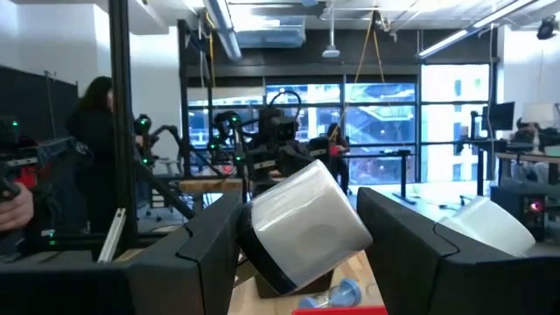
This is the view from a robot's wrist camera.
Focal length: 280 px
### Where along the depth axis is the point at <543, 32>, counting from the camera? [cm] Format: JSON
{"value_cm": 389.7}

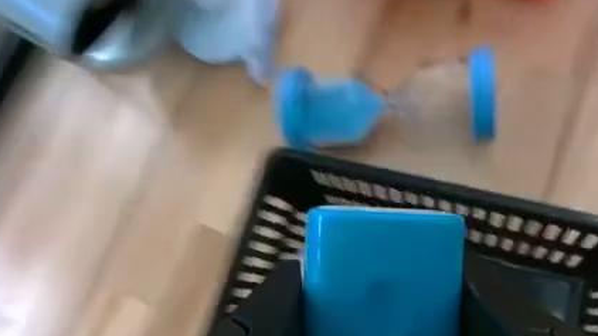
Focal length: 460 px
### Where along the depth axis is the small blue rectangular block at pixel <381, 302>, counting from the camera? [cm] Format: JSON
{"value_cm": 8.2}

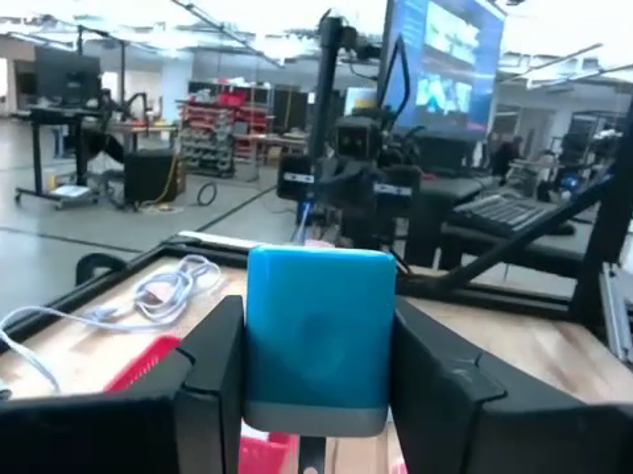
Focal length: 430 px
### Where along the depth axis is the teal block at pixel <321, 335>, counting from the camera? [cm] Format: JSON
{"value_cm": 8.6}

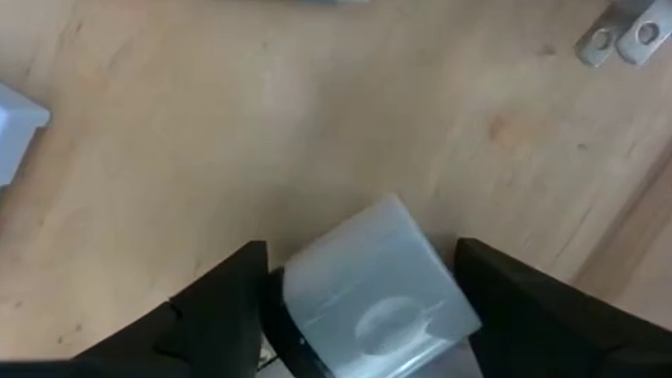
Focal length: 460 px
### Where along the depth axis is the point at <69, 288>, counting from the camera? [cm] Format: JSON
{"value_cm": 12.6}

